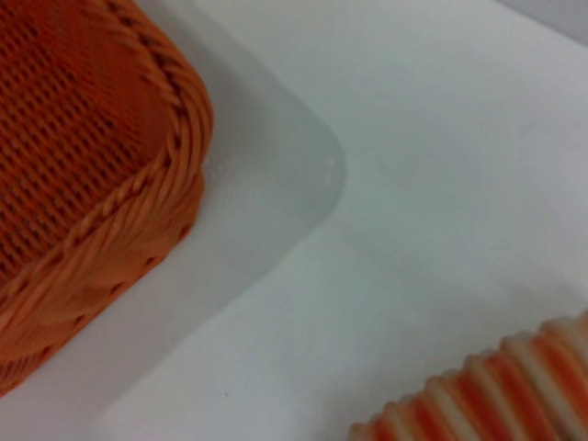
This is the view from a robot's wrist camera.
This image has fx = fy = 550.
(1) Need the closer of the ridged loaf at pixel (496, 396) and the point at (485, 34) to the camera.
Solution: The ridged loaf at pixel (496, 396)
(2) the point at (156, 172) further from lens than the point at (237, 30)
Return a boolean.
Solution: False
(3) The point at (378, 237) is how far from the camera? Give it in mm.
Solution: 251 mm
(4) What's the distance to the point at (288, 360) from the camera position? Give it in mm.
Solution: 240 mm
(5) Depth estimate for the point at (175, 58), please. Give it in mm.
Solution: 191 mm
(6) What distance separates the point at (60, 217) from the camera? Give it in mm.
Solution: 272 mm
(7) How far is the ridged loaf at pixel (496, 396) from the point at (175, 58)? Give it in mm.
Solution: 162 mm
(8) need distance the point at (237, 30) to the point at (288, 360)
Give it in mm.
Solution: 182 mm
